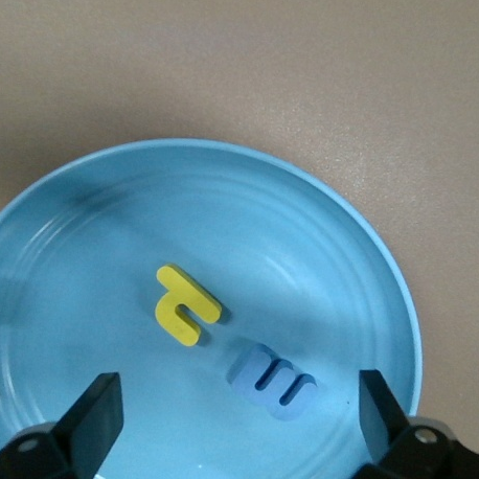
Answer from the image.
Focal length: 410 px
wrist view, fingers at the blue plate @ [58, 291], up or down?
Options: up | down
up

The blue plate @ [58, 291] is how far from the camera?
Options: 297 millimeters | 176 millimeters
176 millimeters

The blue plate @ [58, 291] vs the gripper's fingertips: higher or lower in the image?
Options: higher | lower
higher

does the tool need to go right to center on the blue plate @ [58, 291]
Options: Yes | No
No

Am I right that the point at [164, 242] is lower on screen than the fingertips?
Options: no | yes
no

